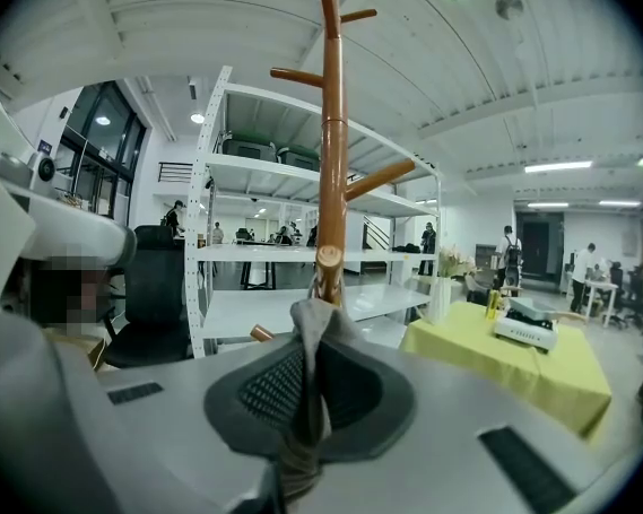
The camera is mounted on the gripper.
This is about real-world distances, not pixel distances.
The distance from point (x=379, y=294) to point (x=365, y=186) is 4.8 feet.
Seen from the camera, of point (x=365, y=186) and point (x=449, y=227) the further one is point (x=449, y=227).
The distance between the lens and point (x=388, y=287) is 5.8 feet.
As for point (x=352, y=110) and point (x=280, y=137), the farther away is point (x=352, y=110).
